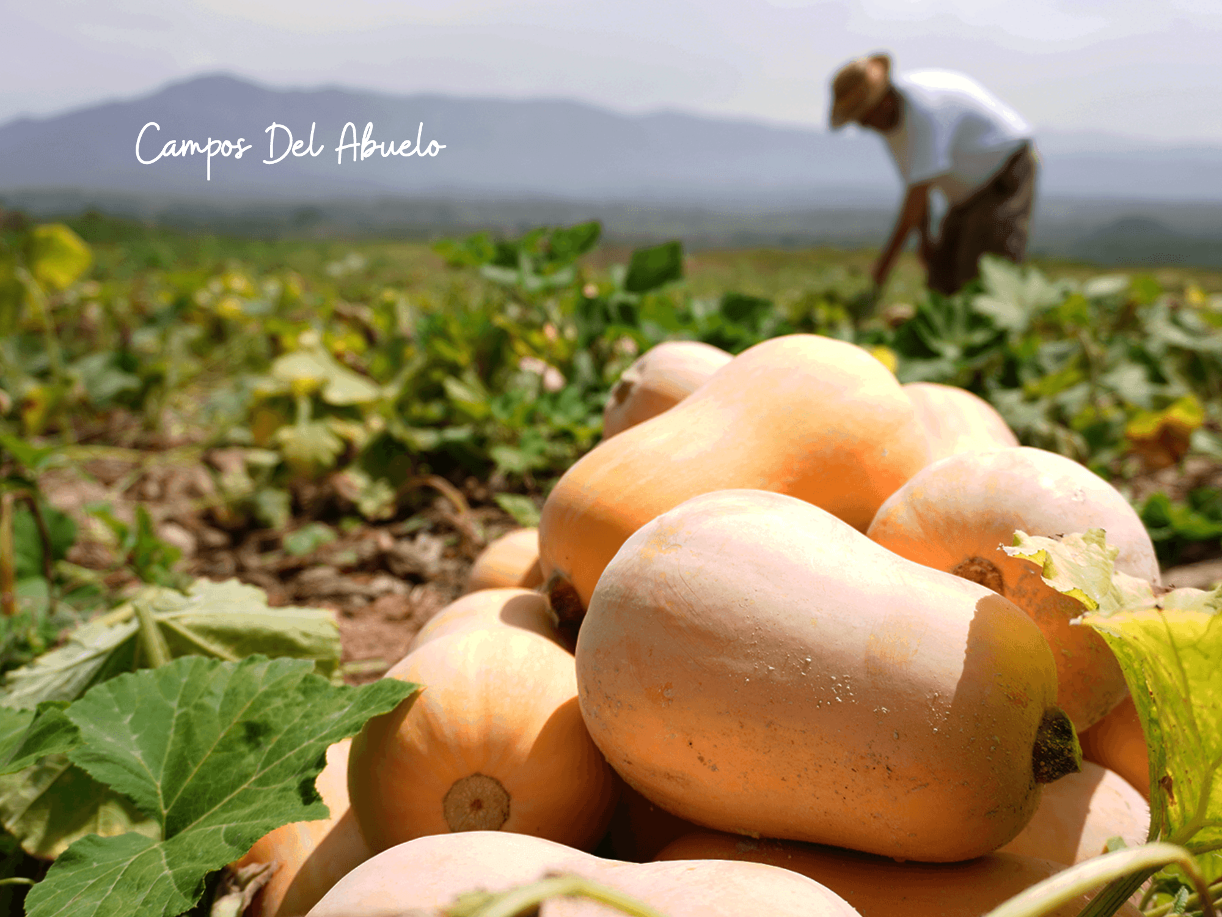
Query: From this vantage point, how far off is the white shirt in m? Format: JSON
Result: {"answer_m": 3.61}
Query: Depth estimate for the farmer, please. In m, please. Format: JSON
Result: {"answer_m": 3.60}
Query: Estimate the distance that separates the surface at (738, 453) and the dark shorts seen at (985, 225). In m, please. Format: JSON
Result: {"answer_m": 2.58}
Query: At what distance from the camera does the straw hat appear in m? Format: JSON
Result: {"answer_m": 3.59}
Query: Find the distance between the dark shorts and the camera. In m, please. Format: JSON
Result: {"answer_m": 3.60}
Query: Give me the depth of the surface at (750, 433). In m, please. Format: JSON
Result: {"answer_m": 1.45}
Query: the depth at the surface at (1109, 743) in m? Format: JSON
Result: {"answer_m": 1.41}
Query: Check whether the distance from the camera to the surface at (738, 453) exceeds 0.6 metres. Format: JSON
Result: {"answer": true}
